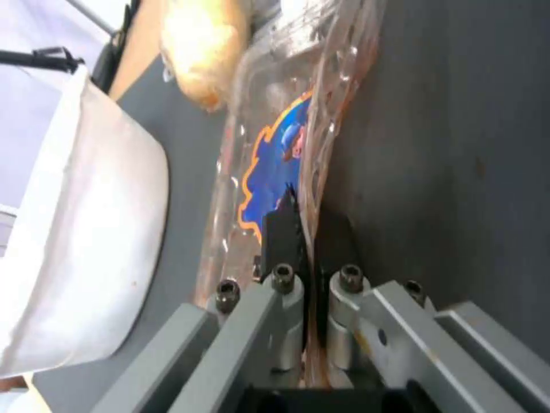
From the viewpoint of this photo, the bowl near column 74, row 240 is 206 millimeters away.
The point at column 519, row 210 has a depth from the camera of 102 millimeters.
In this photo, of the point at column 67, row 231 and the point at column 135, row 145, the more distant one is the point at column 135, row 145.
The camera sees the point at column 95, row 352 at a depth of 260 millimeters.
